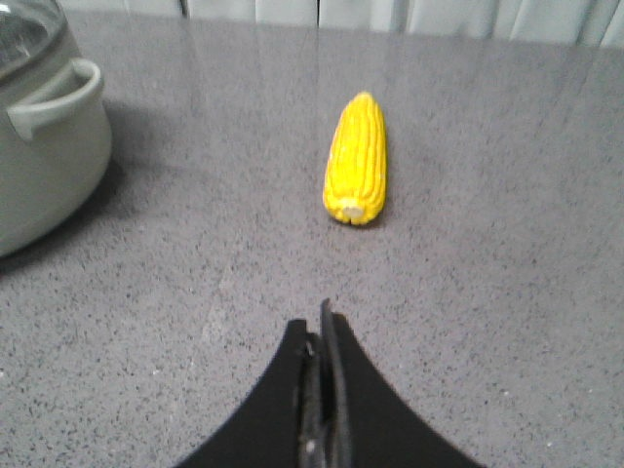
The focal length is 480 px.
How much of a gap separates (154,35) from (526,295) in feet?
1.867

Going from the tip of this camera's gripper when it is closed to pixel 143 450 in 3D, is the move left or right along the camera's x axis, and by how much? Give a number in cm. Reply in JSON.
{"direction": "left", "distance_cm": 9.7}

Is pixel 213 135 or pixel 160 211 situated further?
pixel 213 135

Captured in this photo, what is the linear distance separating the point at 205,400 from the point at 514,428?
187 mm

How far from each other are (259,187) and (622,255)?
0.305 m

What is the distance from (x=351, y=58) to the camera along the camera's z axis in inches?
24.47

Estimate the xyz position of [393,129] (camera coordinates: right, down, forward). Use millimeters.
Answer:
(89, -99, 507)

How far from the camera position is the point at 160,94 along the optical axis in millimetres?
551

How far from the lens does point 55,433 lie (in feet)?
0.929

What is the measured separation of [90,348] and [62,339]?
2.1 centimetres

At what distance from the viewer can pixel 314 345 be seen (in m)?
0.098

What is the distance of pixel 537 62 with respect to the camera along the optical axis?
2.023ft

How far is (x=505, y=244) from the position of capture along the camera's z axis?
0.392 meters

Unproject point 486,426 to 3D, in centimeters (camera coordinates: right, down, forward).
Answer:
(10.6, 12.1, 28.9)

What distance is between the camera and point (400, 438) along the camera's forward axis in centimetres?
6.7

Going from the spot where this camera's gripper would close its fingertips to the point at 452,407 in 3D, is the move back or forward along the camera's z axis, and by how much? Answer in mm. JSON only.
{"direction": "forward", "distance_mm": 180}

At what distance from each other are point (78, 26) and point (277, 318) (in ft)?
1.851

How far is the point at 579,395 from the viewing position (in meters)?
0.303

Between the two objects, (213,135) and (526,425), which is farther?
(213,135)

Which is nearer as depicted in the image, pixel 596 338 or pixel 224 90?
pixel 596 338

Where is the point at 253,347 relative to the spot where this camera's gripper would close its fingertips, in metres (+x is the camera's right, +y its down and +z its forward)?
(-0.041, 0.052, 0.207)

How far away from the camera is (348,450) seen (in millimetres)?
65

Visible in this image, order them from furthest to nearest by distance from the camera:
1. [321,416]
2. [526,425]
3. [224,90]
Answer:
[224,90], [526,425], [321,416]

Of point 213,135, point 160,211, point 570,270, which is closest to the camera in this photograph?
point 570,270

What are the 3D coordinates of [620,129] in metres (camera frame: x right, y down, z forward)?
(0.329, -0.099, 0.512)

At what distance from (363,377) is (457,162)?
417mm

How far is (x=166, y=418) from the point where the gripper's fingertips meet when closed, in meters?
0.213
